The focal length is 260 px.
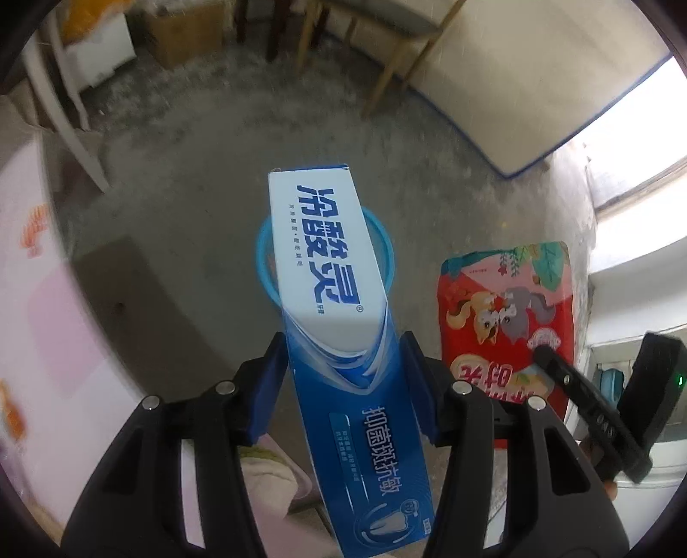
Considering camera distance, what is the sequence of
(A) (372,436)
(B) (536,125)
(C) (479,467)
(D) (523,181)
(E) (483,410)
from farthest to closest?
(D) (523,181)
(B) (536,125)
(A) (372,436)
(E) (483,410)
(C) (479,467)

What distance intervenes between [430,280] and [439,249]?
4.81 inches

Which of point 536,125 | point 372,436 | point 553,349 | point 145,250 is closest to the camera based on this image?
point 372,436

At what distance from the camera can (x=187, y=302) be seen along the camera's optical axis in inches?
22.74

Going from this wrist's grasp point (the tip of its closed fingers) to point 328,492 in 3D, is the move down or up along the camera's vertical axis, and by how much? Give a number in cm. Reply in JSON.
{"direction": "down", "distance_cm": 6.5}

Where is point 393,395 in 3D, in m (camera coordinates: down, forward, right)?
(0.056, 0.112, 0.022)

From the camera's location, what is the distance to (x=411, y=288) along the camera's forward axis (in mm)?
773

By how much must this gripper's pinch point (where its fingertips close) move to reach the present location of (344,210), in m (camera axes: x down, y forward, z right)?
(-0.068, 0.007, -0.001)

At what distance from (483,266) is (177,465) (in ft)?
0.839

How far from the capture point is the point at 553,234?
1170 mm

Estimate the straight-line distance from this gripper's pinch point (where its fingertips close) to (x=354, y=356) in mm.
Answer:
17

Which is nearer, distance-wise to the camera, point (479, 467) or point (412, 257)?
point (479, 467)

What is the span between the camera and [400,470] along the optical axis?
9.8 cm

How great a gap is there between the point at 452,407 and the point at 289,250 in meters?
0.099

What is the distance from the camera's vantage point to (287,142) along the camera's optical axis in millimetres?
771

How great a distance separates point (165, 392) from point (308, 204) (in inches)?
25.92

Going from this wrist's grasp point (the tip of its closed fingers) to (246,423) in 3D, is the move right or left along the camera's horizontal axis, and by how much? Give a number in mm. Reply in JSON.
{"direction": "left", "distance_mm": 31}

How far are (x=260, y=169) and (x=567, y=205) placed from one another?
1.984 m

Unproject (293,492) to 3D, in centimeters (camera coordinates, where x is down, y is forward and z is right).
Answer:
(44.2, 39.2, -10.7)

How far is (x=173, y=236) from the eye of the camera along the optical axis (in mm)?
601

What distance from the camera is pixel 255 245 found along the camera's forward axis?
2.187 feet

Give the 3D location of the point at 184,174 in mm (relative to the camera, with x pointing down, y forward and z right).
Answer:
(-299, 646, -484)

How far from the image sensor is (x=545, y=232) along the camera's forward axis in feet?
3.735

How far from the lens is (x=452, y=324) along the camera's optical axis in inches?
9.03

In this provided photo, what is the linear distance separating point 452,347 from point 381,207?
0.649 m

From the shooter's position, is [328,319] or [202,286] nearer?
[328,319]
